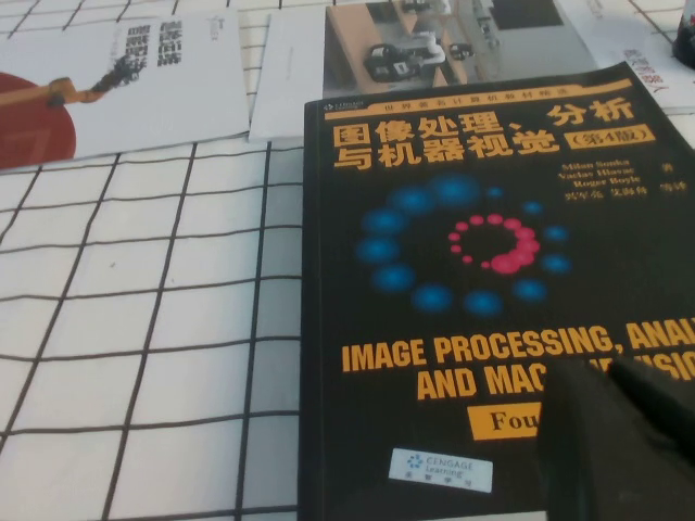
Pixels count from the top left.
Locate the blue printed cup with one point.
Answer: I'd need a view that shows the blue printed cup, and this one doesn't.
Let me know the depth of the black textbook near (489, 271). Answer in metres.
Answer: 0.257 m.
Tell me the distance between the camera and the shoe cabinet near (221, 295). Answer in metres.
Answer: I don't see the shoe cabinet anywhere in the frame.
